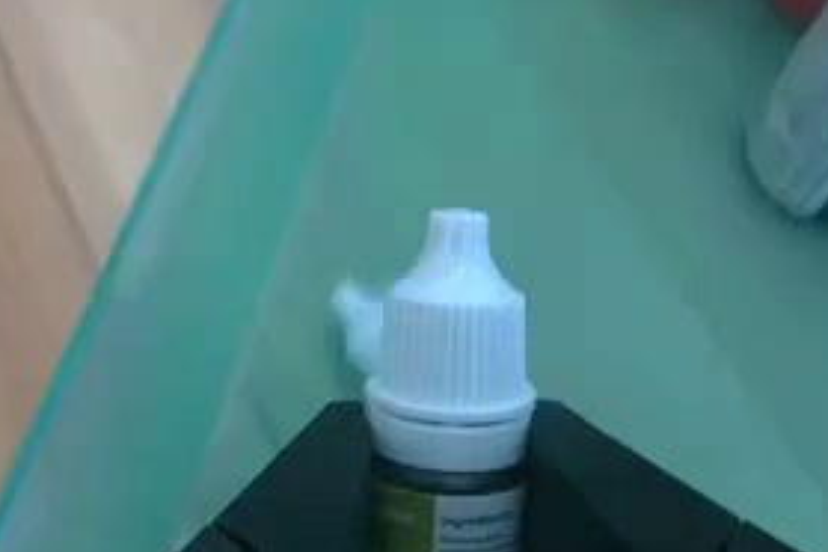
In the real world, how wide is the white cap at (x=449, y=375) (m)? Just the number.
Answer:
0.014
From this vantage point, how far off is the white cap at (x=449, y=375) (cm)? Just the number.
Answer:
9.5
